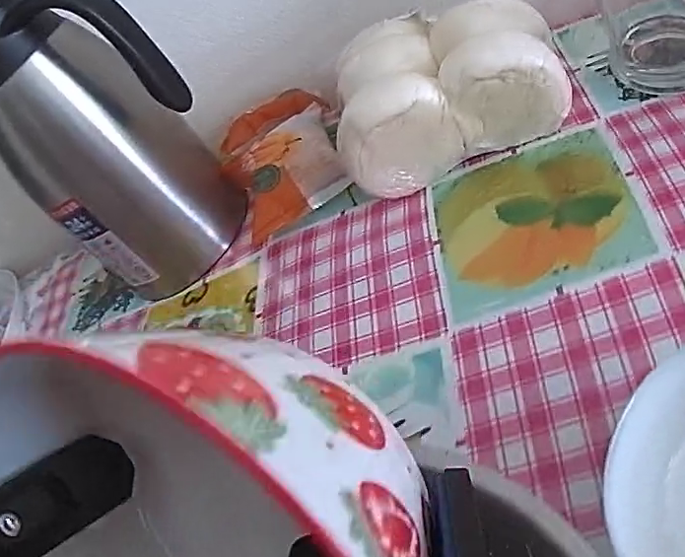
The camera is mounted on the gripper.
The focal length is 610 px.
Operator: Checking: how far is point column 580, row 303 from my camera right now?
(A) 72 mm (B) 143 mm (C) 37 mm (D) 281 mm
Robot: D
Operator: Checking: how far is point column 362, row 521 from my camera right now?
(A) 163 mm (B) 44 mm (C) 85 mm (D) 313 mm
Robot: C
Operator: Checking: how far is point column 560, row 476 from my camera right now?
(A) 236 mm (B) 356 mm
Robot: A
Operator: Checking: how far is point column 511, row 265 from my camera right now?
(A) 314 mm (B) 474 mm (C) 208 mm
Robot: A
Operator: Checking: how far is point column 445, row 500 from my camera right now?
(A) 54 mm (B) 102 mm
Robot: B
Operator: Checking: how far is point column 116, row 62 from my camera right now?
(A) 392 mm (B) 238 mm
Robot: A
